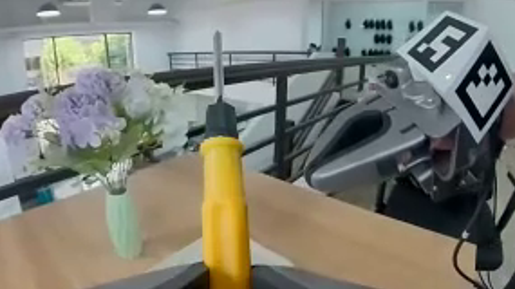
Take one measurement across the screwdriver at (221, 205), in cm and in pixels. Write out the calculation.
True size ≈ 1.9 cm
Edge pixels: (204, 207), (247, 204)
Apparent size = √((247 − 204)² + (207 − 204)²) = 43 px
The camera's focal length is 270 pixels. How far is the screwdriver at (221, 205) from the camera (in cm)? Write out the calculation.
Distance from the camera = focal length × true size / apparent size = 270 × 1.9 / 43 = 11.9 cm
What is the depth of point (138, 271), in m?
0.415
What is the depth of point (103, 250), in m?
0.462
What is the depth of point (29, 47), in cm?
468.9
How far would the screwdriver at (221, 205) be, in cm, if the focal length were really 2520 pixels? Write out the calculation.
Distance from the camera = focal length × true size / apparent size = 2520 × 1.9 / 43 = 111.3 cm
